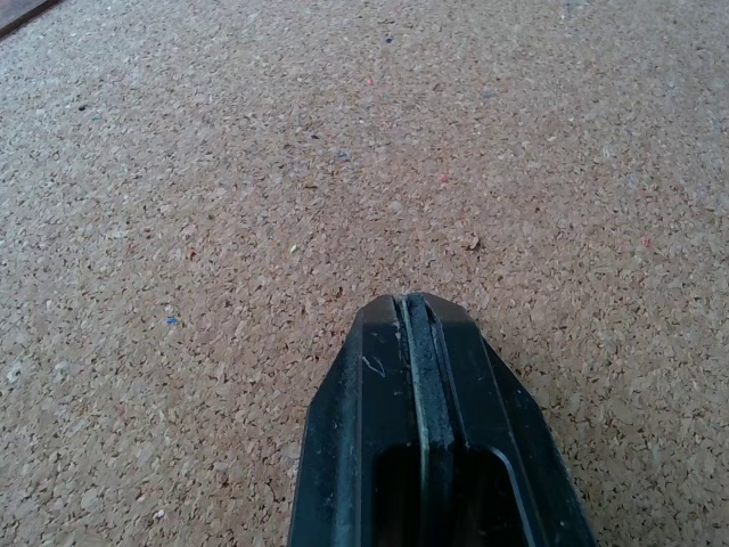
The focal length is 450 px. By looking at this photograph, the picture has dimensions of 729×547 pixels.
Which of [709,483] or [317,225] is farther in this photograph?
[317,225]

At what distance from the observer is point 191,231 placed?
0.399 feet

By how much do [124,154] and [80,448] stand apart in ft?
0.28

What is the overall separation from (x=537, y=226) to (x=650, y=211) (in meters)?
0.03

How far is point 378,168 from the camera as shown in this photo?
5.27 inches

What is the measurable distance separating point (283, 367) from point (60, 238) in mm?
73

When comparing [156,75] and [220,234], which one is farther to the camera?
[156,75]

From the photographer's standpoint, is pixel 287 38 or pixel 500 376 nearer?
pixel 500 376

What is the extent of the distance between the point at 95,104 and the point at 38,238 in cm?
5.5

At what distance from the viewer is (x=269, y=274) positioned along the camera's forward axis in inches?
4.52

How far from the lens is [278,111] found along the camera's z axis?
0.481 feet

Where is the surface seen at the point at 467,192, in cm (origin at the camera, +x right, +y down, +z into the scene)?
(3.0, -2.4, 12.9)

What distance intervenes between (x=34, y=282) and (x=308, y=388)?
0.253ft

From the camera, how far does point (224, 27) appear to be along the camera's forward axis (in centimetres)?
17.0

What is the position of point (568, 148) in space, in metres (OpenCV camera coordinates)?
(0.063, -0.039, 0.137)

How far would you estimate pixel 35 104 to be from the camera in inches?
5.85

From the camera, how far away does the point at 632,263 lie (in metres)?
0.12

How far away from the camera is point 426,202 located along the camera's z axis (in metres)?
0.13

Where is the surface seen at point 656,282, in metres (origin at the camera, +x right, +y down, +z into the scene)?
(0.075, 0.002, 0.113)

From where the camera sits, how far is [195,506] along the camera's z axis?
0.287 feet

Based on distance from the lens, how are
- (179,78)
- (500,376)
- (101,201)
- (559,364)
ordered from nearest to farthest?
(500,376) < (559,364) < (101,201) < (179,78)

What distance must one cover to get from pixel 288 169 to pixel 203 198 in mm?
26

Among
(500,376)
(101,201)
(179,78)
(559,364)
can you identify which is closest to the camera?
(500,376)
